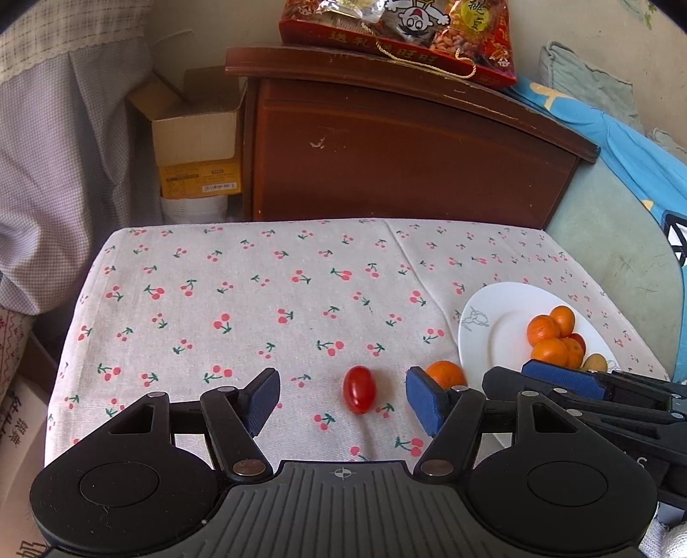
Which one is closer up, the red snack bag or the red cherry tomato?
red cherry tomato
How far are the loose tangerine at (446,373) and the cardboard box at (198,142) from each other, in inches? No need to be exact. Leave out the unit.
16
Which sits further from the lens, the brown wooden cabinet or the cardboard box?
cardboard box
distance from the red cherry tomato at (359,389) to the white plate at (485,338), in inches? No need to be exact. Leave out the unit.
5
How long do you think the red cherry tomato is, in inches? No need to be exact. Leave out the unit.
1
